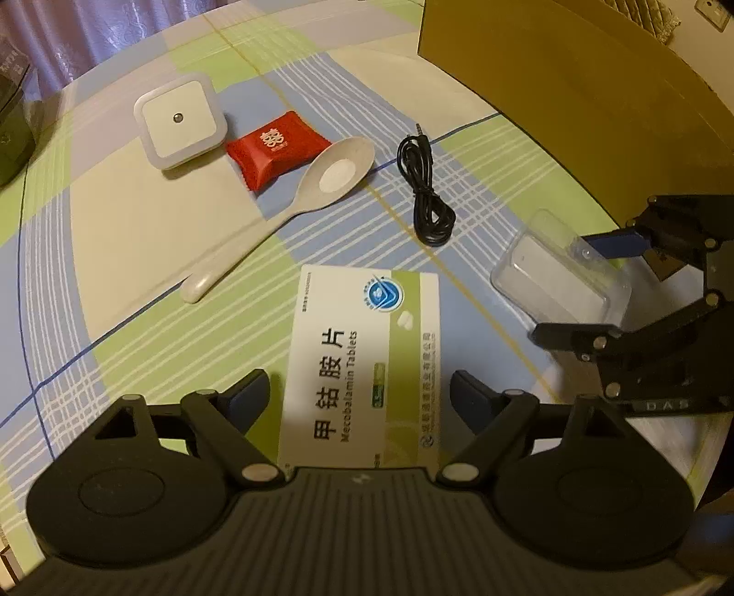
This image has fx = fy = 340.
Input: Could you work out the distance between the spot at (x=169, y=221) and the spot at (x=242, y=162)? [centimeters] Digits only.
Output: 6.5
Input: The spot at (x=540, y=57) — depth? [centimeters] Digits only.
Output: 19.6
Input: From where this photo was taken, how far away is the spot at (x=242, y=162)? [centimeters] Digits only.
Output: 20.7
